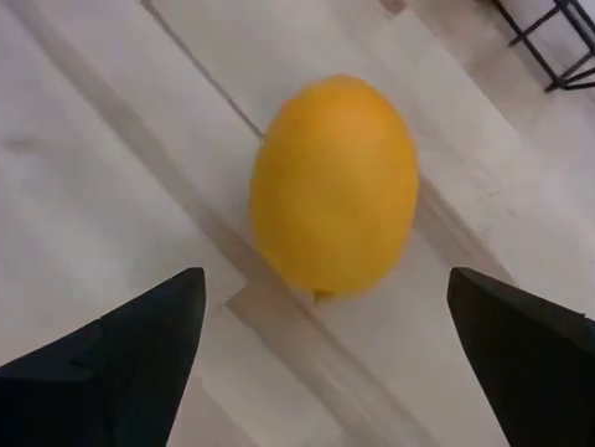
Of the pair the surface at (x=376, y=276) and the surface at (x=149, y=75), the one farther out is the surface at (x=149, y=75).
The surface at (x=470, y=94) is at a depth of 17.6cm.
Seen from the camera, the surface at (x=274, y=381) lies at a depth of 17.3cm.
